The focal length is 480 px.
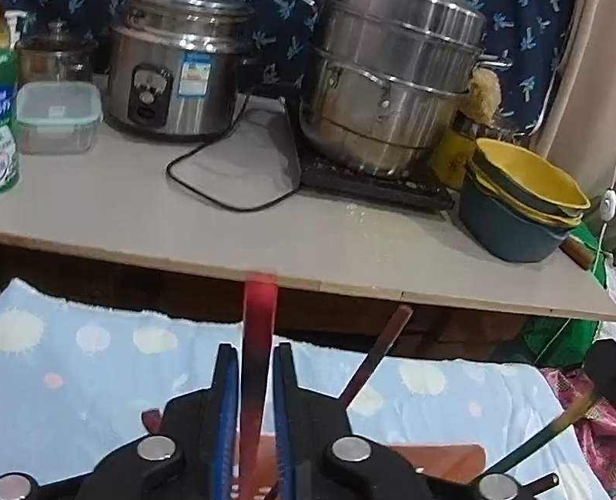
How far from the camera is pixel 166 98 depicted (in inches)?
28.52

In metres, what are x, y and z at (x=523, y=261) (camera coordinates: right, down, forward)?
(0.392, 0.024, 0.795)

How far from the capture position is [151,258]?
544 mm

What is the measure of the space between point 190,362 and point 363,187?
0.44 metres

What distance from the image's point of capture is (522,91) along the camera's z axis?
98.4 cm

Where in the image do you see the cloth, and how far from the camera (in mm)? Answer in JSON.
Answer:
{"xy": [70, 404], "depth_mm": 364}

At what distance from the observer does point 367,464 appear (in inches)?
3.03

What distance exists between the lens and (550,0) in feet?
3.03

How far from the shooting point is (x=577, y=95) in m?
0.97

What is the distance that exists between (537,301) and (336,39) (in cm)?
52.7

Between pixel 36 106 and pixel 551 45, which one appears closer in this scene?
pixel 36 106

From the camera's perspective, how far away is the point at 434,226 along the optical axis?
0.81m

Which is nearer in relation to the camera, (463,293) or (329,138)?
(463,293)

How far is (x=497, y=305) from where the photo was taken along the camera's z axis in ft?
2.21

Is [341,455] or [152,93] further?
[152,93]

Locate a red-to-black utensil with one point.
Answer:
[257,350]

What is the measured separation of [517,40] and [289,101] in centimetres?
56.7

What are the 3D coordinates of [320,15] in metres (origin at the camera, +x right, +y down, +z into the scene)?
(0.028, -0.380, 0.706)

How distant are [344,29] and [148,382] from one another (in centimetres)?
57.1
